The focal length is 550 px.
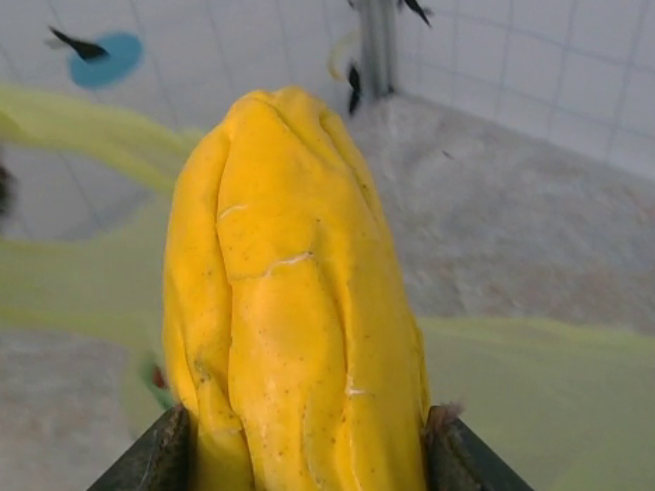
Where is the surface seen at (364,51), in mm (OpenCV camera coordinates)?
(54, -284, 799)

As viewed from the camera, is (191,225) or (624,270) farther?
(624,270)

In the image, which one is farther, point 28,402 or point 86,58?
point 86,58

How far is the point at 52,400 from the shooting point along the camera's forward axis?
485 millimetres

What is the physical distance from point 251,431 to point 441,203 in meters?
0.55

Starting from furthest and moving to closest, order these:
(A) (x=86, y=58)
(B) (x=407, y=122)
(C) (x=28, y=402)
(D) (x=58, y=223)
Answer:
1. (B) (x=407, y=122)
2. (D) (x=58, y=223)
3. (A) (x=86, y=58)
4. (C) (x=28, y=402)

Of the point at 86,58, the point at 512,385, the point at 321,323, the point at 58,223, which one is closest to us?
the point at 321,323

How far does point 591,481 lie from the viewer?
37.0 cm

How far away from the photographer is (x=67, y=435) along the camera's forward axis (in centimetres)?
45.7

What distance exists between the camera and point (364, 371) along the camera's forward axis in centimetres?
8.0

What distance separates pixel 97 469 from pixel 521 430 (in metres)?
0.33

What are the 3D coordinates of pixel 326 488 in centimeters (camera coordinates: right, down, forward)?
(0.0, 3.3, 7.4)

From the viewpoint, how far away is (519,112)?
27.46 inches

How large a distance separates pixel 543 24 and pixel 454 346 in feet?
1.24

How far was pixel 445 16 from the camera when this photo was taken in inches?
27.62

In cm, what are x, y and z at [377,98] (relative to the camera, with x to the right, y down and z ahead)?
(7.5, -22.5, 84.0)

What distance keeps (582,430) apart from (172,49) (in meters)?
0.54

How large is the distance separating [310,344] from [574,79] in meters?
0.64

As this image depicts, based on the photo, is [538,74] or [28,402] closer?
[28,402]

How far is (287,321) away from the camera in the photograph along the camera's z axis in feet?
0.27

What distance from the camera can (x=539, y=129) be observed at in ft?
2.26

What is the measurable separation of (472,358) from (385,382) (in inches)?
15.84

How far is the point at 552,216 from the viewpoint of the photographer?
1.876ft
